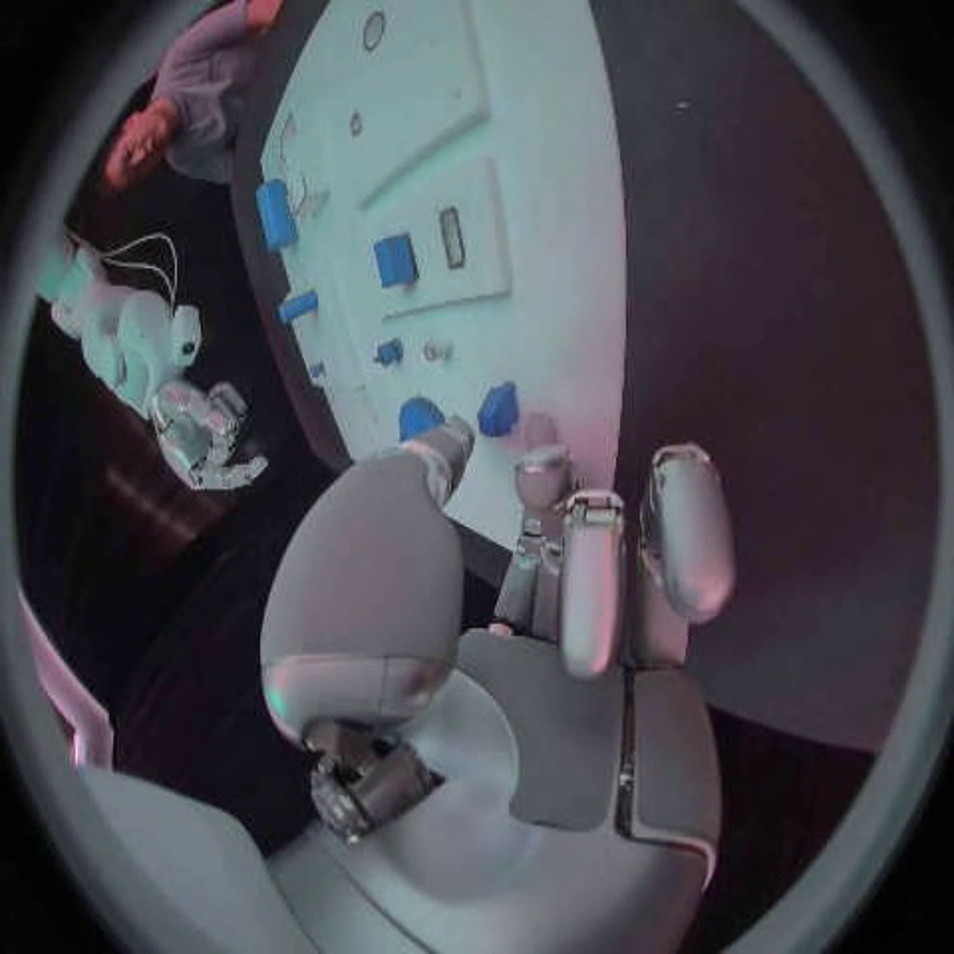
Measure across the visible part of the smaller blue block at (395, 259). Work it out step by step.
True size ≈ 2.4 cm
Edges: (390, 236), (401, 285)
Size in pixels = √((401 − 390)² + (285 − 236)²) = 50 px
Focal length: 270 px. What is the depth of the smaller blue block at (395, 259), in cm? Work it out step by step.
Depth = focal length × true size ÷ size in pixels = 270 × 2.4 ÷ 50 = 13.0 cm
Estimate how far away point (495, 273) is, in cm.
10.9
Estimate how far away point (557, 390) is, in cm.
12.9
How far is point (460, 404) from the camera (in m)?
0.179
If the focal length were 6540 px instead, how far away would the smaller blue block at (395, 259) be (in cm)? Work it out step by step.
Depth = focal length × true size ÷ size in pixels = 6540 × 2.4 ÷ 50 = 313.9 cm
